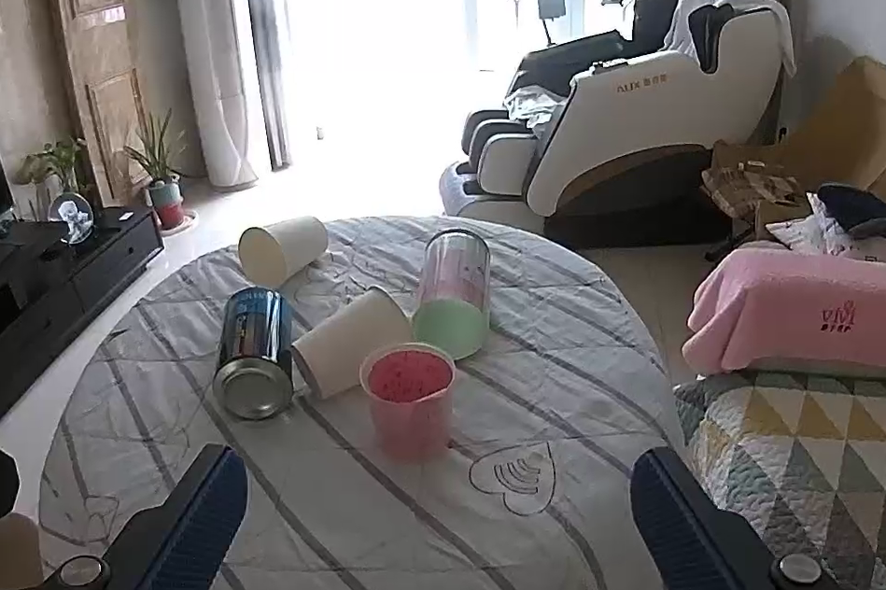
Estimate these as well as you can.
How much jaw opening does the pink cup at pixel (407, 382) require? Reply in plain English.
Answer:
Something like 5.2 cm.
Estimate how far from the lens the pink cup at pixel (407, 382) is. Reply in plain English.
Answer:
That's 42.6 cm.
What is the direct line distance between the TV stand at pixel (28, 315) and the white paper cup at pixel (272, 251)? Reply in plain English.
Answer:
That's roughly 146.4 cm.
How far away does the white paper cup at pixel (272, 251) sit from the point where this was shot? Reply in plain English.
Answer:
Depth: 58.8 cm.
Please estimate the real-world length of the pink cup at pixel (407, 382), taking its longest visible dimension. Reply in plain English.
Answer:
About 8.4 cm, I think.
